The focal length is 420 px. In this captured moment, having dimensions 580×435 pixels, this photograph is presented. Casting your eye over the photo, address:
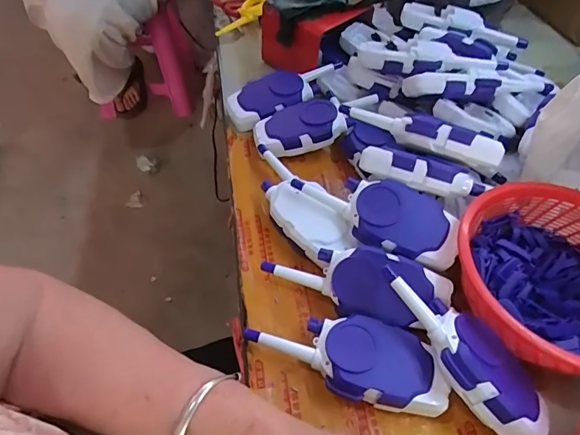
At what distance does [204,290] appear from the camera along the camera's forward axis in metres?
1.147

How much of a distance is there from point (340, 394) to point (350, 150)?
0.296 m

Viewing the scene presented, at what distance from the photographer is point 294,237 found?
42.2 centimetres

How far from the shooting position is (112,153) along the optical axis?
56.69 inches

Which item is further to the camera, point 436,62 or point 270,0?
point 270,0

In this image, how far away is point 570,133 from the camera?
0.443 meters

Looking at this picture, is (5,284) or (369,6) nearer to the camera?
(5,284)

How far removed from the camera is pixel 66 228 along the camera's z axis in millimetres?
1329

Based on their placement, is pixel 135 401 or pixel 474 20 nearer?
pixel 135 401

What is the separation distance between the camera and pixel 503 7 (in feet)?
2.258

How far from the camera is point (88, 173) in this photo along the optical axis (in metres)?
1.437

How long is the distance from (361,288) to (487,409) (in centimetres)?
13.0

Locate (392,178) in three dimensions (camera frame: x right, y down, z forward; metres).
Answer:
(0.101, -0.038, 0.410)

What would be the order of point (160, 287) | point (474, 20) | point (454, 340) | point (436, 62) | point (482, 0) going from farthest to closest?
point (160, 287), point (482, 0), point (474, 20), point (436, 62), point (454, 340)

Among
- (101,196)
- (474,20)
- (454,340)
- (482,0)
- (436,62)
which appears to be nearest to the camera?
(454,340)

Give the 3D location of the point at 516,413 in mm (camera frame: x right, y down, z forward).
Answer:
(163, 142, 302)

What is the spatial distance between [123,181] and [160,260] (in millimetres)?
415

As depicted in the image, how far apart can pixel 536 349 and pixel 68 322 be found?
1.119 ft

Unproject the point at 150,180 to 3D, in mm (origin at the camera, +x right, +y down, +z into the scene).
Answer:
(-474, -127, 1427)

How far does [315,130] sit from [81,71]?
0.977 meters

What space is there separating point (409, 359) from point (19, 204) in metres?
1.450

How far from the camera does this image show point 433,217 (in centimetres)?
39.0

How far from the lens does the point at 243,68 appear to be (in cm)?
66.6
